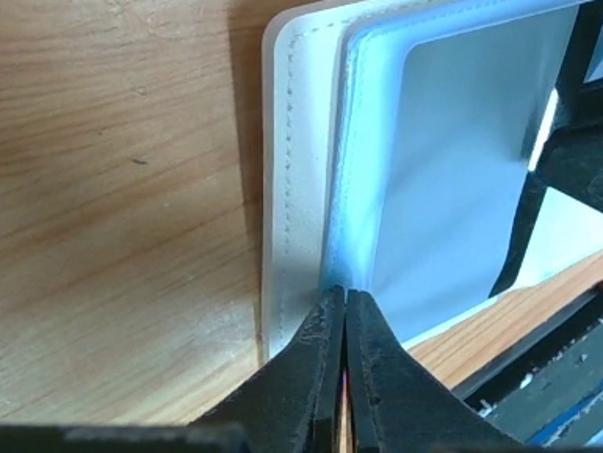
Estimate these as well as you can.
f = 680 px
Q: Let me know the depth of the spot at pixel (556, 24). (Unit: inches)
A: ~5.3 in
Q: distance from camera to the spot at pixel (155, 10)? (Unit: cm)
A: ~9.6 cm
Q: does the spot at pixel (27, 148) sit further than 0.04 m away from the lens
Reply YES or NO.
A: YES
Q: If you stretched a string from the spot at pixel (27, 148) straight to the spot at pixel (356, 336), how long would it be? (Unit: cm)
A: ~5.8 cm
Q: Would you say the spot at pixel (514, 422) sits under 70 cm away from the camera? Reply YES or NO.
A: YES
